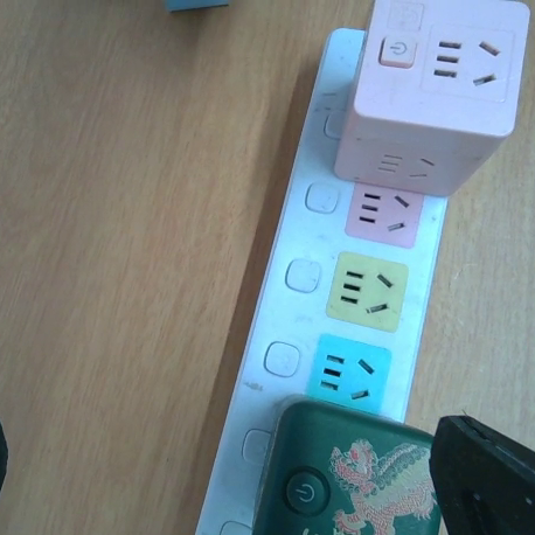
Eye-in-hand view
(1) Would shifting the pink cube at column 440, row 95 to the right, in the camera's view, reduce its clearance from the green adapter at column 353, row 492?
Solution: No
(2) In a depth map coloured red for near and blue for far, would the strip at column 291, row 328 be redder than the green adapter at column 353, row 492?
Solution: No
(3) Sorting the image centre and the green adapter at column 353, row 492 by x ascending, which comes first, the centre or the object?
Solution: The centre
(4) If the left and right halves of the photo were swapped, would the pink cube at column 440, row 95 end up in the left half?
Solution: Yes
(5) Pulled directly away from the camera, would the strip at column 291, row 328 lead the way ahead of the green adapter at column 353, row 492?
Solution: Yes
